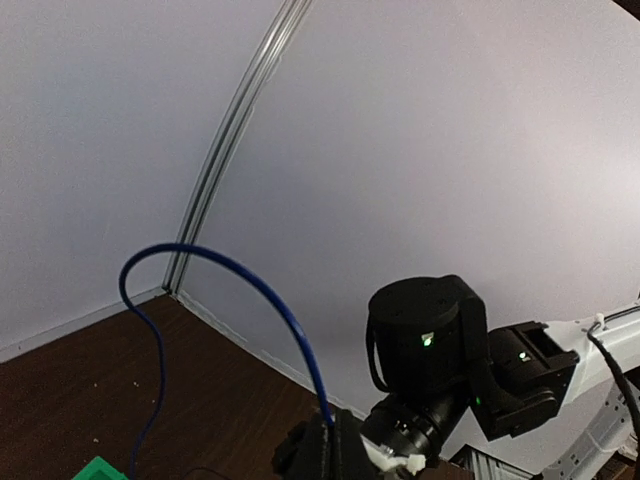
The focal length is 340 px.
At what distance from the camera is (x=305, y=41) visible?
1.755 feet

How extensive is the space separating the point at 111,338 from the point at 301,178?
1.354 feet

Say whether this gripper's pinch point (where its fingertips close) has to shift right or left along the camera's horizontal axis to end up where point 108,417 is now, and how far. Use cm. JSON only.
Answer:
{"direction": "left", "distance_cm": 26.9}

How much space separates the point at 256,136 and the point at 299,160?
98 millimetres

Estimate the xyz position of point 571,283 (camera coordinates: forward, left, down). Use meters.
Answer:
(0.482, -0.427, 0.058)

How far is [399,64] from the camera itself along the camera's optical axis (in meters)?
0.504

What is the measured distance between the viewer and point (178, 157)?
51.0 cm

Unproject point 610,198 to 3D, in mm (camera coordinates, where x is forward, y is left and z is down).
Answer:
(441, -495, -91)

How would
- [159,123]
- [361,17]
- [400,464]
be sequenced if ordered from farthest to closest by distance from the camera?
1. [361,17]
2. [159,123]
3. [400,464]

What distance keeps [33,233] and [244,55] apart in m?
0.436

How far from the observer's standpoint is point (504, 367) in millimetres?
212

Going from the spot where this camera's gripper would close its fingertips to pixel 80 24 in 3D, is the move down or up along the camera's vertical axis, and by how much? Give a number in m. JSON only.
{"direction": "up", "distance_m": 0.284}

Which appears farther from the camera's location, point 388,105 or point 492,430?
point 388,105

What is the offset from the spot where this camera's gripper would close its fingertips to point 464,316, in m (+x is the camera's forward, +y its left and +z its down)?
(0.096, -0.081, -0.013)

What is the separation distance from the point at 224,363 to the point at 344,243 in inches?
11.38

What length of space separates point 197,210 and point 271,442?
434mm

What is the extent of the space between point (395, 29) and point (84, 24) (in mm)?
479

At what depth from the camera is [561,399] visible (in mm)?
198

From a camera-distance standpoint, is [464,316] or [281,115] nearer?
[464,316]

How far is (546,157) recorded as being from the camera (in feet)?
1.525

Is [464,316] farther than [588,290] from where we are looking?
No

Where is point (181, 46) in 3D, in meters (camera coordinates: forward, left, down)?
(0.376, 0.202, -0.281)

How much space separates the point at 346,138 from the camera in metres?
0.546

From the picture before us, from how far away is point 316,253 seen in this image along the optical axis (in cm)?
58.9

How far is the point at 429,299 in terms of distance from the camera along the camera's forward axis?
0.199m

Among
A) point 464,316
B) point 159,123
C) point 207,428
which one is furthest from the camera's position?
point 159,123

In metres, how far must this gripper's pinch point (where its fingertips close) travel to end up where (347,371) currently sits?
0.546
